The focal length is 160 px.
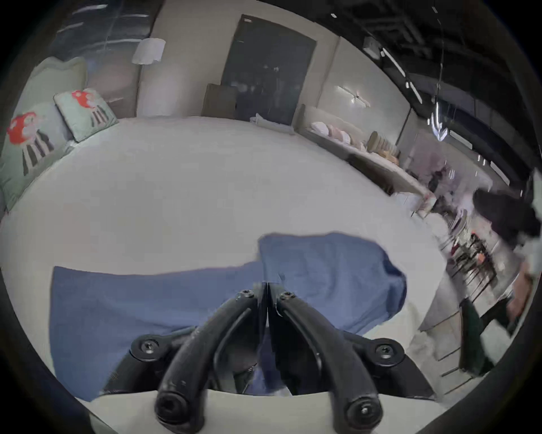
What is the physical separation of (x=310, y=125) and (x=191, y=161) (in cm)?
293.9

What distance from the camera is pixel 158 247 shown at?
0.158m

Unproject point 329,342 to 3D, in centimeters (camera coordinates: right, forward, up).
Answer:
(2.4, 5.1, -5.3)

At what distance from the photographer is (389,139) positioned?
3716 mm

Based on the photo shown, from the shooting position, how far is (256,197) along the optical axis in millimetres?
295

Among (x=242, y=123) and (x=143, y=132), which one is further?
(x=242, y=123)

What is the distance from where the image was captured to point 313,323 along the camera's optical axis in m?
0.062

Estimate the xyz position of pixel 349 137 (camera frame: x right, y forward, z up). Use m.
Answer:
(1.562, 2.742, 1.588)

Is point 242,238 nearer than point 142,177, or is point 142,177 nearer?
point 242,238

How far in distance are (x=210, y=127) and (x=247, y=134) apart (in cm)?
20.4

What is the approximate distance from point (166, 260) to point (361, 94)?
4.369 metres

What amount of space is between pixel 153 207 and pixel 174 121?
85.3 cm

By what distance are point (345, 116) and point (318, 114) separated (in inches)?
35.64

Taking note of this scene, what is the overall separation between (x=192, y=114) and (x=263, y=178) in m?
2.570

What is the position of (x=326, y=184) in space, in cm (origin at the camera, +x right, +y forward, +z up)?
(16.6, 45.7, 9.5)

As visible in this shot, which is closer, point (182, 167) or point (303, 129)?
point (182, 167)

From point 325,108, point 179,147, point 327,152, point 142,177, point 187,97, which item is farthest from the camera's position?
point 325,108

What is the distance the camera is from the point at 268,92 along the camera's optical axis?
2256mm

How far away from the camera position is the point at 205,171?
32.5 centimetres

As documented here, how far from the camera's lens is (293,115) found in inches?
105.90

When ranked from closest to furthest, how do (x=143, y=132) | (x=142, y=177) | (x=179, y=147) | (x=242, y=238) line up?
(x=242, y=238), (x=142, y=177), (x=179, y=147), (x=143, y=132)

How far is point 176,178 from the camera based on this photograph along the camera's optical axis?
275 millimetres

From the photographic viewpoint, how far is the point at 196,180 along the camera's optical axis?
0.286 m
